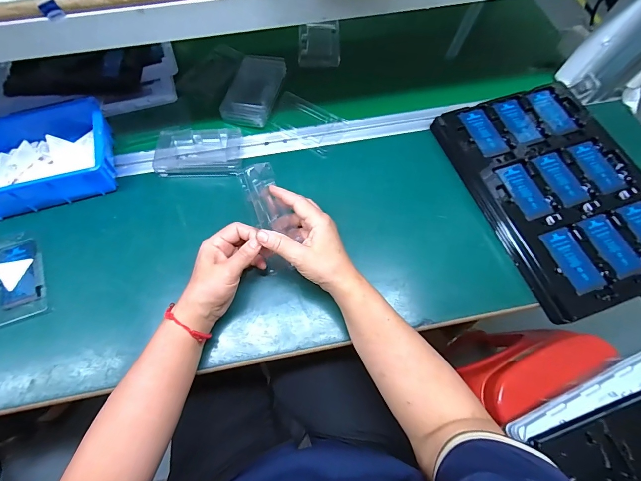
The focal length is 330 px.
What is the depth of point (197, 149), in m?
0.491
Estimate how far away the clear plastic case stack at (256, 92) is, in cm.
54.5
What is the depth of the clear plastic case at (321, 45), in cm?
60.5
